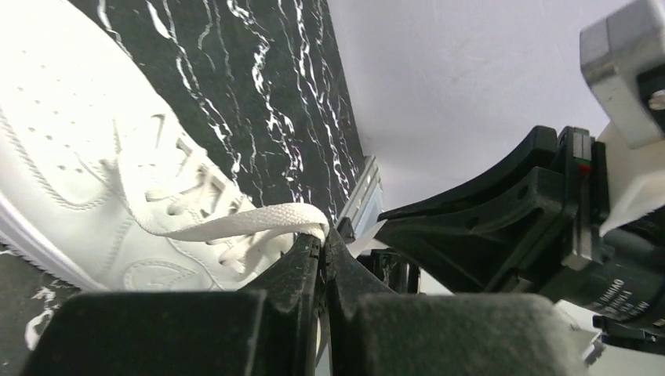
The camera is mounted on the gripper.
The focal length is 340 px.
| the sneaker at (78, 157) → the spot at pixel (85, 33) length (mm) | 63 |
| the sneaker at (78, 157) depth estimate (mm) | 158 |
| viewer distance to the spot at pixel (85, 33) (mm) | 166 |
